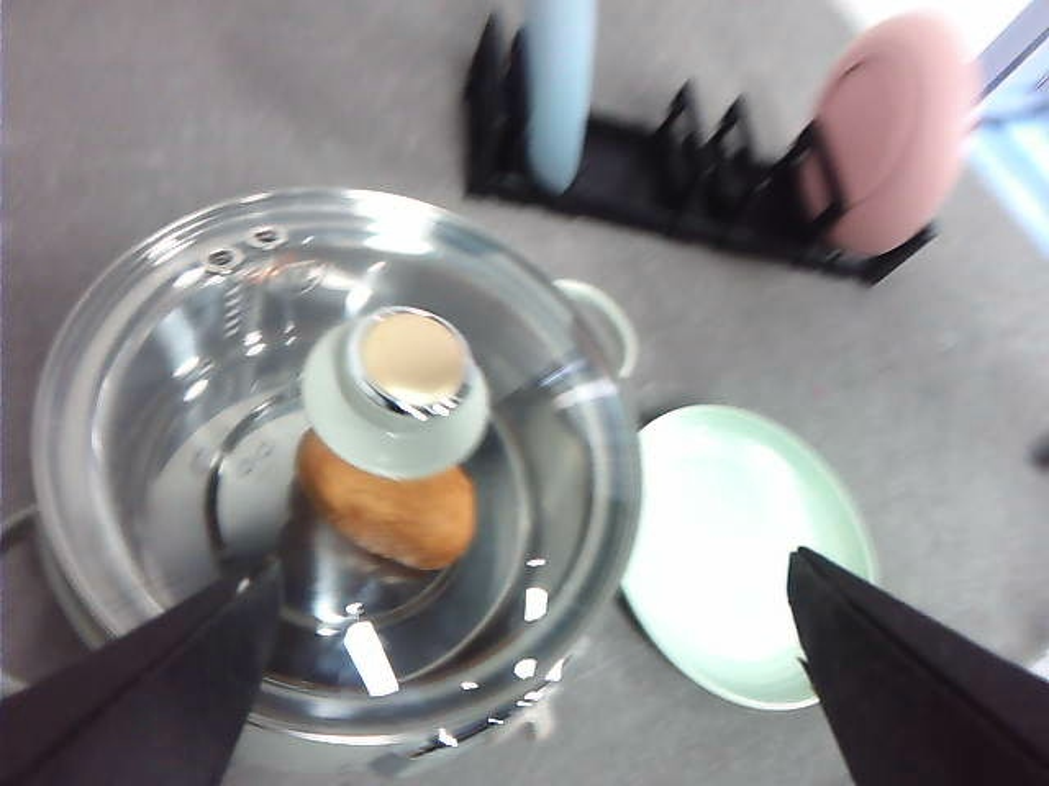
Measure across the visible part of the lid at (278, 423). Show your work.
True size ≈ 23.7 cm
Endpoints: (79, 304), (592, 611)
Apparent size = √((592 − 79)² + (611 − 304)²) = 598 px
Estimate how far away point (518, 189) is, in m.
0.589
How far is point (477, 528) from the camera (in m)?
0.420
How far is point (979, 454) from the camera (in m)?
0.665
